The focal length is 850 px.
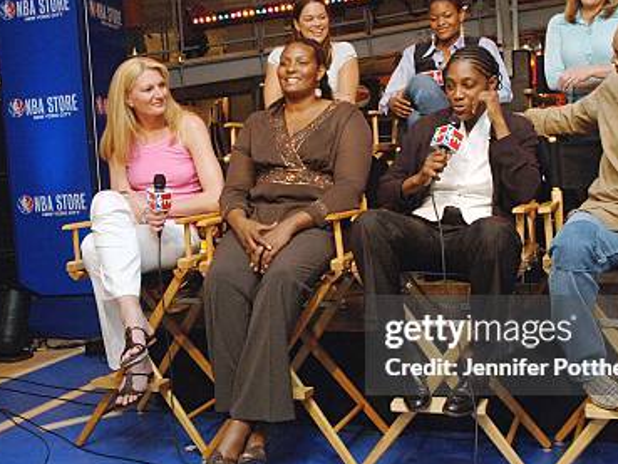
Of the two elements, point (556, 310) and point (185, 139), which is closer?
point (556, 310)

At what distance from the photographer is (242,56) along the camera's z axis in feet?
30.7

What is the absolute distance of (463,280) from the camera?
3243mm

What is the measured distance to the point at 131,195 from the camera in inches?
142

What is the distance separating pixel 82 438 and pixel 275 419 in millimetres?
1097

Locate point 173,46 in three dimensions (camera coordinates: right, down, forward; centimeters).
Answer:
(-183, -250, 1140)

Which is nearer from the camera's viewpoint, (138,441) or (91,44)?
(138,441)

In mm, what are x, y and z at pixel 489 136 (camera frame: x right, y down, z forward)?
(693, -367, 3307)

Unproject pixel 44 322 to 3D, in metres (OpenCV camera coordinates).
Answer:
(-1.76, 0.60, 5.61)

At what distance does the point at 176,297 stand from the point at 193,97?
7.81 m

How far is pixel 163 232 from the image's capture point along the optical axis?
3559 mm

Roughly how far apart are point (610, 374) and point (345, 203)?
1.09 meters

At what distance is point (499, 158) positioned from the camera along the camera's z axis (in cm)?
322

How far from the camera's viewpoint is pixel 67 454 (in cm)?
345

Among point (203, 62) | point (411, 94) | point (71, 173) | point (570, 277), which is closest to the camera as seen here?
point (570, 277)

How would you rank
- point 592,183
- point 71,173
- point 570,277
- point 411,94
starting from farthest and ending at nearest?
point 71,173 → point 411,94 → point 592,183 → point 570,277

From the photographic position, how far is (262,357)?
290 cm

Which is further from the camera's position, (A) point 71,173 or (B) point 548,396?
(A) point 71,173

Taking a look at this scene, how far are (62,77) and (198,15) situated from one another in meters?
4.61

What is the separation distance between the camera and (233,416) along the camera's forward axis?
2.91m

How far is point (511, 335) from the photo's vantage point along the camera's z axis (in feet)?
9.95

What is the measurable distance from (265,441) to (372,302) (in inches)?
26.3

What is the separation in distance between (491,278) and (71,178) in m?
3.37
